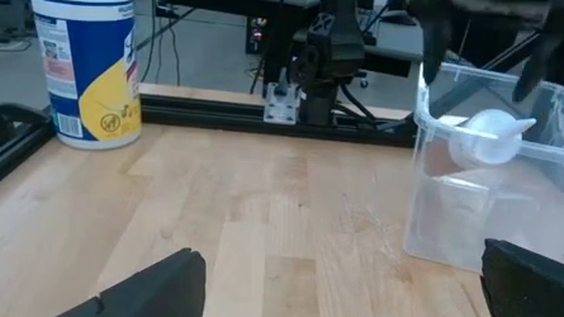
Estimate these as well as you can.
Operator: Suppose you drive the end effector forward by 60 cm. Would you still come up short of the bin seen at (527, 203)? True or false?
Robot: false
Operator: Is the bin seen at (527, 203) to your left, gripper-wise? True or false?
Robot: false
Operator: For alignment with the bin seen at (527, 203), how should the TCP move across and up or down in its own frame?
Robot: right 18.8 cm; down 8.6 cm
